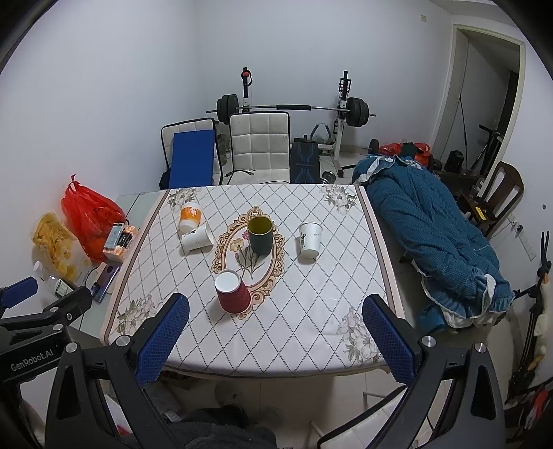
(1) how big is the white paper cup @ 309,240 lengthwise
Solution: 10.8 cm.
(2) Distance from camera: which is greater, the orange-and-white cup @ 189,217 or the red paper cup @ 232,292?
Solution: The orange-and-white cup.
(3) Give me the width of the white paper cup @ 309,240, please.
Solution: 6.4 cm.
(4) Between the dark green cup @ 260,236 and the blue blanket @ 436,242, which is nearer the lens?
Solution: The dark green cup.
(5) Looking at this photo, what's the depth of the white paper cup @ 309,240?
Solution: 58.7 cm.
